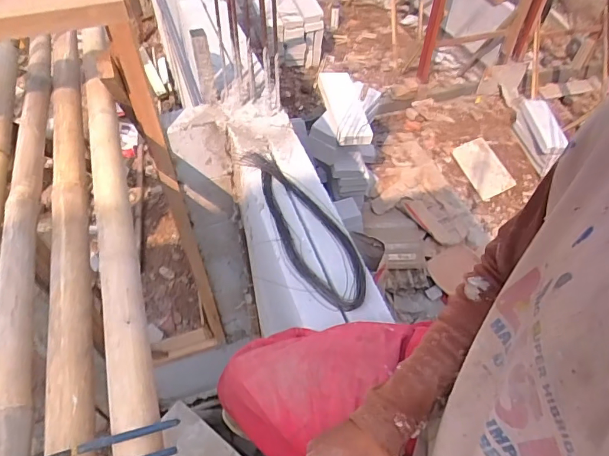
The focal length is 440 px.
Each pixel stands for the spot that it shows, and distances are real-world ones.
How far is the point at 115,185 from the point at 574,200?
0.760 metres

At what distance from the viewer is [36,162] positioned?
921 millimetres

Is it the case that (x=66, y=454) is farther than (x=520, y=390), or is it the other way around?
(x=66, y=454)

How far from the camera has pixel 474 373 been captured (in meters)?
0.393

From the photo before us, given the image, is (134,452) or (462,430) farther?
(134,452)

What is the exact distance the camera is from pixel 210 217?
1427 millimetres

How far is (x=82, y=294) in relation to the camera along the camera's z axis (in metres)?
0.710

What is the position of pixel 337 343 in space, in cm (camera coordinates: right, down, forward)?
(5.0, 17.3, 65.5)

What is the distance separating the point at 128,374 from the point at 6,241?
0.384 m

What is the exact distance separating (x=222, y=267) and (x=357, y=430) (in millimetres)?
1294

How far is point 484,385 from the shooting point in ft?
1.267

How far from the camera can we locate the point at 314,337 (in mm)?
689

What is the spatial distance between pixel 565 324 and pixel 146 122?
0.981 meters

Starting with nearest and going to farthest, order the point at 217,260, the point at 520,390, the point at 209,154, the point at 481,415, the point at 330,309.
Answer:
the point at 520,390 → the point at 481,415 → the point at 330,309 → the point at 209,154 → the point at 217,260

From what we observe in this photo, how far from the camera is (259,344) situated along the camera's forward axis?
0.730 m

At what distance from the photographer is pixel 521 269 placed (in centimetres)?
33.0

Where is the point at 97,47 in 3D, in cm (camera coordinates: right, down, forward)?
(-54.9, -48.0, 116.2)

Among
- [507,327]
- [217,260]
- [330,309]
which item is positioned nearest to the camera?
[507,327]

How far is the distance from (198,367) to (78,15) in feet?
6.758

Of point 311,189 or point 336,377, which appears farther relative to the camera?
point 311,189

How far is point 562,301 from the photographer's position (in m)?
0.268

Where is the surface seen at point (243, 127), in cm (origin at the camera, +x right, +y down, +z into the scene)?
(-15.3, -25.3, 109.9)

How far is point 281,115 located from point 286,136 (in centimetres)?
7.2
